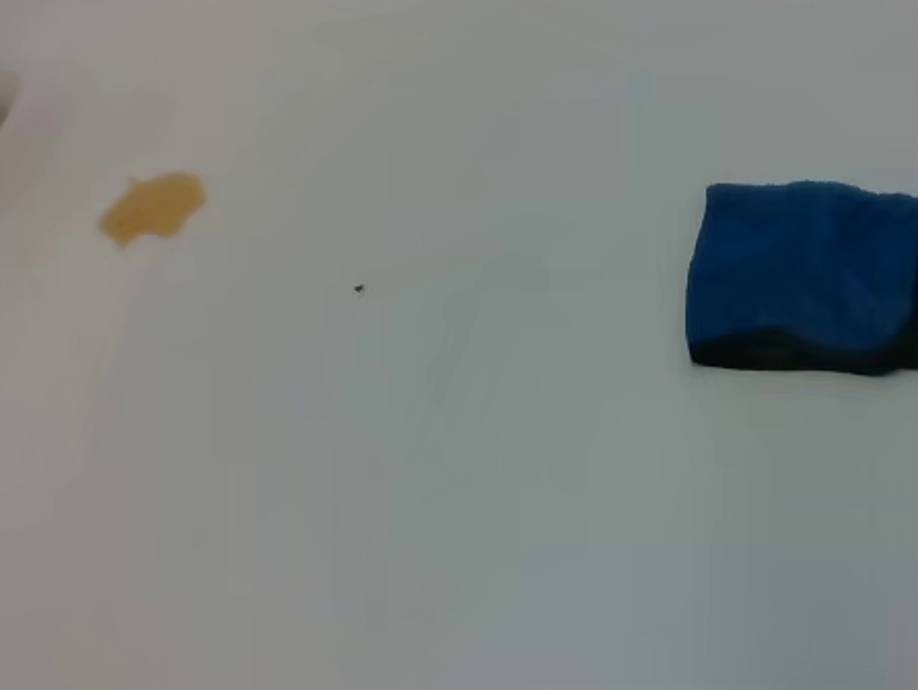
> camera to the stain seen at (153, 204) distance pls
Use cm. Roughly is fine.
62 centimeters, roughly.
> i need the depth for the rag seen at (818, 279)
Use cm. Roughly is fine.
It's about 59 centimeters away.
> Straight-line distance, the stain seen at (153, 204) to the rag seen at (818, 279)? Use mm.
That's roughly 328 millimeters.
